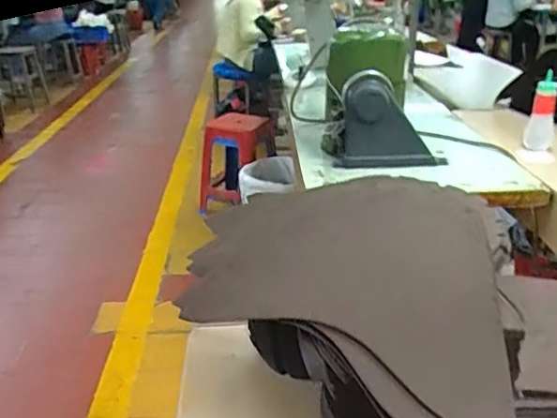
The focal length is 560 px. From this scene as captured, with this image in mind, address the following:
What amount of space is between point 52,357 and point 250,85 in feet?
5.060

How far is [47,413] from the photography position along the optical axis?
1527 mm

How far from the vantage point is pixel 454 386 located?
389mm

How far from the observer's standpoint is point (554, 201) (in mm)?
1138

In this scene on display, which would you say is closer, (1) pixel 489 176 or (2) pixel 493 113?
(1) pixel 489 176

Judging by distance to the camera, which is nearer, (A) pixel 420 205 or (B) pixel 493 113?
(A) pixel 420 205

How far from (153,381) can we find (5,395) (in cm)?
41.9

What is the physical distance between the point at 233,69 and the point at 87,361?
1491 mm

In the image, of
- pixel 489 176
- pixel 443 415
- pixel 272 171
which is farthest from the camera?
pixel 272 171

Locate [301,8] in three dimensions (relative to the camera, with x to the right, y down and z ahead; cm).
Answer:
(8.7, -75.8, 211.0)

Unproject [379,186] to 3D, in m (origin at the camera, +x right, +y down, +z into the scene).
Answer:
(0.104, -0.023, 0.578)

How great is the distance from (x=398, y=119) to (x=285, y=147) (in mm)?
1474

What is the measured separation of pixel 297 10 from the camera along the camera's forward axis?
217.0 cm

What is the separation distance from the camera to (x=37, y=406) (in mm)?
1557

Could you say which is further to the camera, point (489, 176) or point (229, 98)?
point (229, 98)

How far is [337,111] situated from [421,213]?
0.793 m

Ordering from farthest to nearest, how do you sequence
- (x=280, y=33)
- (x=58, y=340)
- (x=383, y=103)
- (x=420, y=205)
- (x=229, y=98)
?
(x=229, y=98) > (x=280, y=33) > (x=58, y=340) > (x=383, y=103) > (x=420, y=205)

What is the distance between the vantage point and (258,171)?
216.1 centimetres

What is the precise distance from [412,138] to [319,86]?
603 millimetres

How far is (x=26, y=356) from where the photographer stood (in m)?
1.753

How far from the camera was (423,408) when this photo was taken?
0.390 meters

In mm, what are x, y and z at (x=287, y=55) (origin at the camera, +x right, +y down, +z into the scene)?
(40, -689, 2504)

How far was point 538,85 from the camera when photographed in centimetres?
132.6
